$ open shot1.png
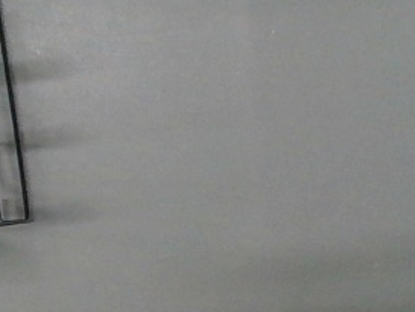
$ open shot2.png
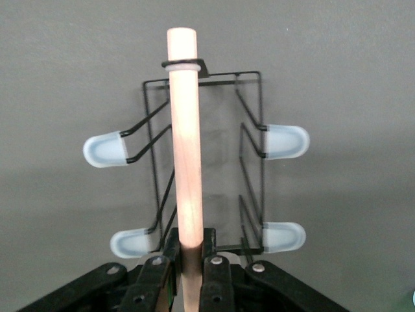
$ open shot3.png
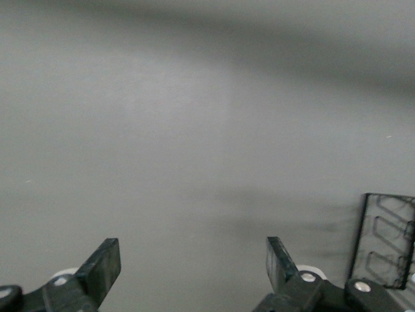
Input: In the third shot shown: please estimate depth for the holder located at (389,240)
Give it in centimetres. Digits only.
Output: 59.0
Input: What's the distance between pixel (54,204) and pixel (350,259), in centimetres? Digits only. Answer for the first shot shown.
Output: 30.8
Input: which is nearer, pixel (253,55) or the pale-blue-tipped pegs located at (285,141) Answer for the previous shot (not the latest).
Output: pale-blue-tipped pegs located at (285,141)
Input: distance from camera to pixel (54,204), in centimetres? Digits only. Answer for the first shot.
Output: 59.1
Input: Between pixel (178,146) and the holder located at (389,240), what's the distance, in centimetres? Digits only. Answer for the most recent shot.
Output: 54.3
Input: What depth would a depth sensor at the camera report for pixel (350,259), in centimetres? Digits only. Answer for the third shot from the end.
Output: 60.4
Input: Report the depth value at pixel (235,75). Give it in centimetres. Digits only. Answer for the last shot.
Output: 54.3
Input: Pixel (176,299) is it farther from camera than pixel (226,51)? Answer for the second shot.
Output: Yep
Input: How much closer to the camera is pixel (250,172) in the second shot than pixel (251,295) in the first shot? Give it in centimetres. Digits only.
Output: 26.7
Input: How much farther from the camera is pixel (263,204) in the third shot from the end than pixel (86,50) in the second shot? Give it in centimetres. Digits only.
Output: 30.4
